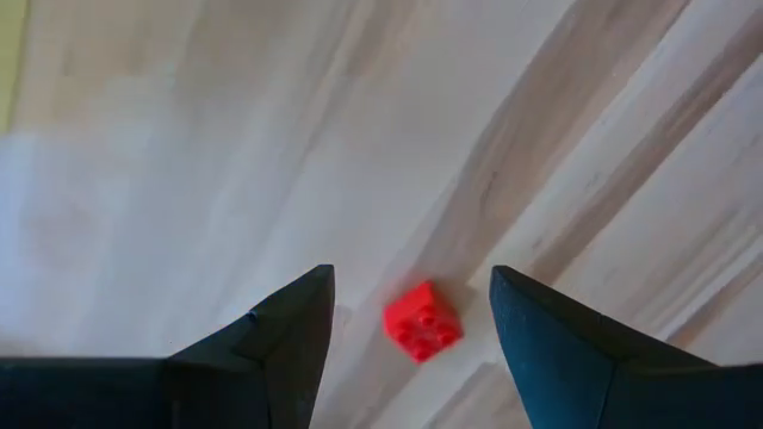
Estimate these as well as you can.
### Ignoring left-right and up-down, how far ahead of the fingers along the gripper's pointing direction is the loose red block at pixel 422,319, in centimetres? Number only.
7.4

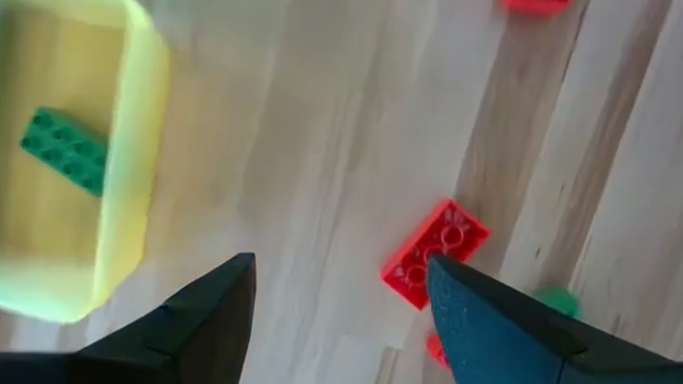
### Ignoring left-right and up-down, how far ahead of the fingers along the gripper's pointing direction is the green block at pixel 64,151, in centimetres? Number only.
16.4

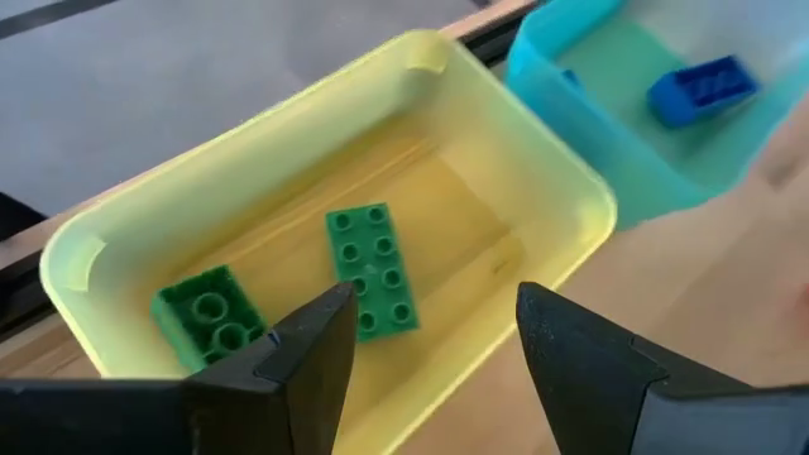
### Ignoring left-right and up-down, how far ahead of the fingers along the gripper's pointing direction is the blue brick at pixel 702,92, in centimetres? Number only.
18.2

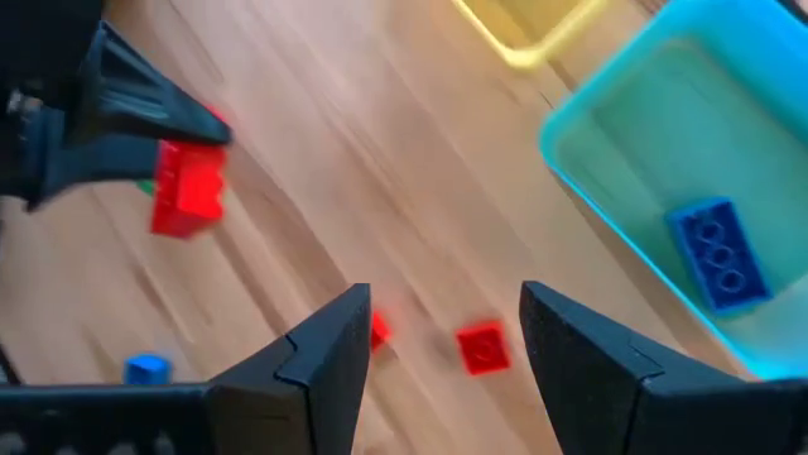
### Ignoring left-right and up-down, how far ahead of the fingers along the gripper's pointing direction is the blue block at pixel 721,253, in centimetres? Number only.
13.4

